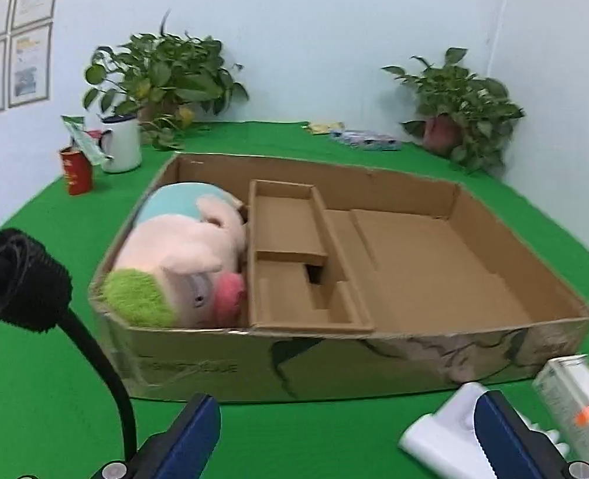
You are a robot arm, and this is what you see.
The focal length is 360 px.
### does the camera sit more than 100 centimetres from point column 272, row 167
no

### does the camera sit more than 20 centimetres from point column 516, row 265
yes

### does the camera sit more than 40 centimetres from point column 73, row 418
no

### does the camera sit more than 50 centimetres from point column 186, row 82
yes

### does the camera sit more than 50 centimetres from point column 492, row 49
yes

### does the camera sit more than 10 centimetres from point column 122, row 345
yes

